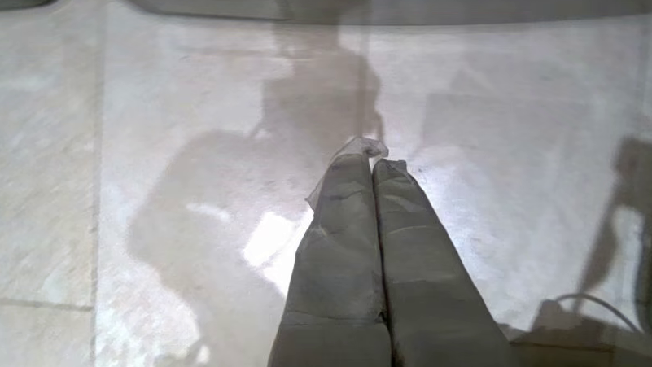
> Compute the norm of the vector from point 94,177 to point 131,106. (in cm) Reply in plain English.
Roughly 10.6 centimeters in a straight line.
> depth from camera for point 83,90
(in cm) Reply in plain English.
67.9 centimeters from the camera.
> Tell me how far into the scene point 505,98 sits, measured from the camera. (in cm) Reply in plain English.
Approximately 65.5 centimeters.
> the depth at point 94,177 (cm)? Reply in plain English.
Estimated at 68.6 centimeters.
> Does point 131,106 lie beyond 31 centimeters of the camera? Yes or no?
Yes
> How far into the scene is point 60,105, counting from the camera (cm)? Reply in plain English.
Depth: 68.2 centimeters.
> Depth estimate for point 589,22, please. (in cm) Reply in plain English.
Estimated at 64.2 centimeters.
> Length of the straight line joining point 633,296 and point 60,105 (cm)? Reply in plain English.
My estimate is 77.0 centimeters.
